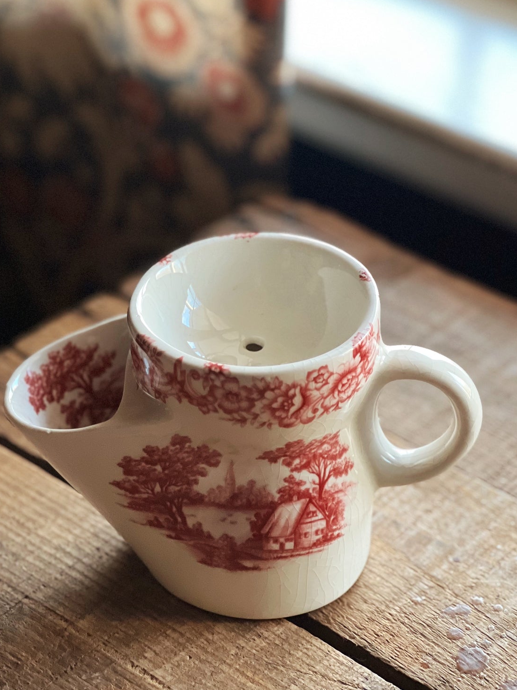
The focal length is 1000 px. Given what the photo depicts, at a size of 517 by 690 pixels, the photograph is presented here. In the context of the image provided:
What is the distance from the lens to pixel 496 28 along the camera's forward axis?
101 cm

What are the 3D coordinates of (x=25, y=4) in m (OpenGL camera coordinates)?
(-0.24, 0.36, -1.03)

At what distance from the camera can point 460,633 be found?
493mm

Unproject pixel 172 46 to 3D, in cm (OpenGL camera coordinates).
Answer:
(-8, 29, -95)

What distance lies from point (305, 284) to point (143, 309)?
0.29 feet

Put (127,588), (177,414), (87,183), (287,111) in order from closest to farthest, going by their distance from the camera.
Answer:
(177,414) → (127,588) → (287,111) → (87,183)

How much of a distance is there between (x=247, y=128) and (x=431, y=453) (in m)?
0.55

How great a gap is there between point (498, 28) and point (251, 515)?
73 centimetres

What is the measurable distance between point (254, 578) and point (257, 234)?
0.17 meters

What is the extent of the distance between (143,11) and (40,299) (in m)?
0.46

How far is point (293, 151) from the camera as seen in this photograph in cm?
105

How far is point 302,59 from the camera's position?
986 mm

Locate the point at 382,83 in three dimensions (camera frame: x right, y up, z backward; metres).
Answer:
(0.12, 0.25, -0.94)

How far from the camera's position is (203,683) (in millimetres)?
469

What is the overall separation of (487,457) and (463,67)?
497 mm

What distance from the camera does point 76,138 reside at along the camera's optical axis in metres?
1.10

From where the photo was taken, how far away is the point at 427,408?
0.62 meters

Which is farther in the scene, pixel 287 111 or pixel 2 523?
pixel 287 111

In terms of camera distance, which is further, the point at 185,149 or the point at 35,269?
the point at 35,269

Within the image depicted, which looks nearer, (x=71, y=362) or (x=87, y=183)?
(x=71, y=362)

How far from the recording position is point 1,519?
21.7 inches

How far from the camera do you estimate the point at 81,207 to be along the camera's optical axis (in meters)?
1.15

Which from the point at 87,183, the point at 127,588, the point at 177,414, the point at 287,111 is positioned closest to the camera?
the point at 177,414
